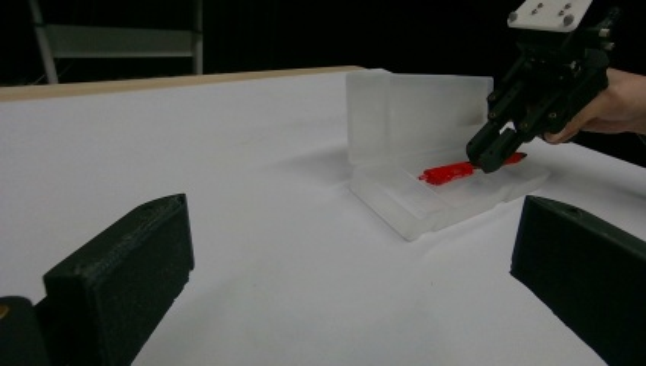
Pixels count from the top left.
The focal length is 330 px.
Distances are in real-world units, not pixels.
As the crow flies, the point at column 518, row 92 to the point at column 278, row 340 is 30.8 centimeters.
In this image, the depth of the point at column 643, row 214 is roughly 34.2 centimeters.
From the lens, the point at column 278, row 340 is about 15.5 centimeters away.
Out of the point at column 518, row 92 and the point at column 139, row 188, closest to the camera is the point at column 139, row 188.
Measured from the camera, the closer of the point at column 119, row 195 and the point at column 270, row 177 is the point at column 119, row 195.
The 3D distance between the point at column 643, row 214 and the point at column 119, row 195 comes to 48.7 centimeters.
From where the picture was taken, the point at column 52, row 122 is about 29.0 centimeters away.
